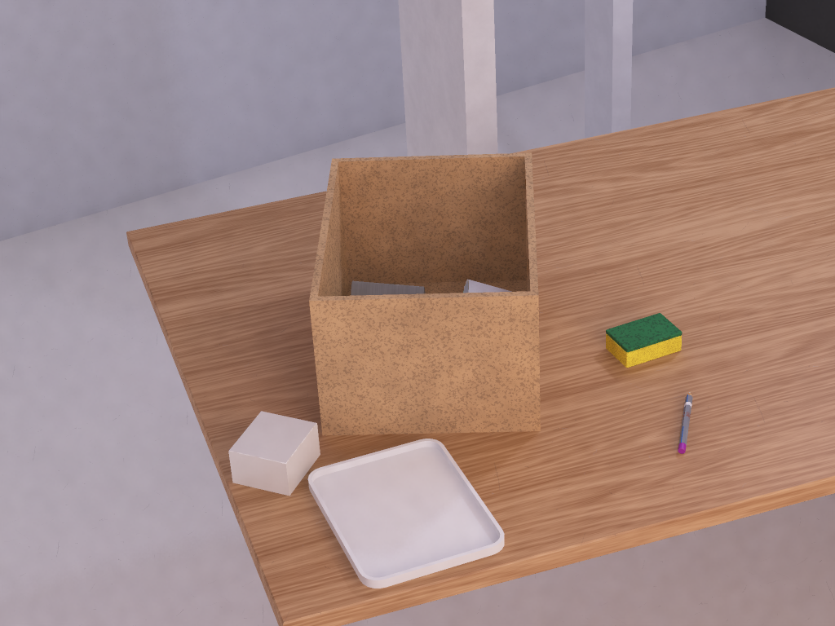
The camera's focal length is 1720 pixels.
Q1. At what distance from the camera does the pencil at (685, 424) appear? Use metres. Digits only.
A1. 2.34

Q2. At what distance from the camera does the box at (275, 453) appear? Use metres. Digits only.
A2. 2.26

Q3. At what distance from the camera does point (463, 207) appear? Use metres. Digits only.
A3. 2.62

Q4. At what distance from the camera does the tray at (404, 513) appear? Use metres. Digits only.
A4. 2.22

